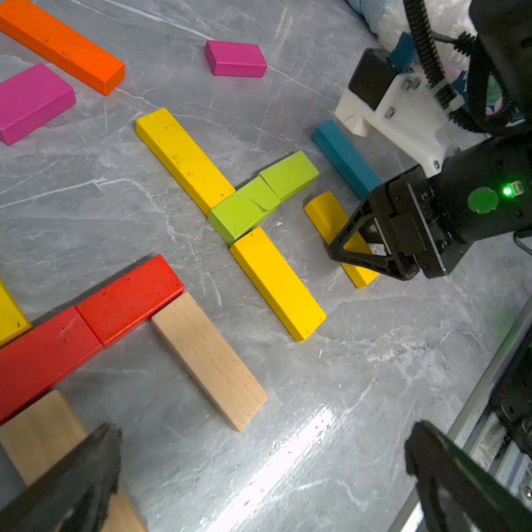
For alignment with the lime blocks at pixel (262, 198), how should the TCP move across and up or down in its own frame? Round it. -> left 1 centimeter and up 2 centimeters
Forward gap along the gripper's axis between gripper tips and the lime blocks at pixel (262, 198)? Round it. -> 19 centimeters
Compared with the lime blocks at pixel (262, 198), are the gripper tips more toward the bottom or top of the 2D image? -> bottom
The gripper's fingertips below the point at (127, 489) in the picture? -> no
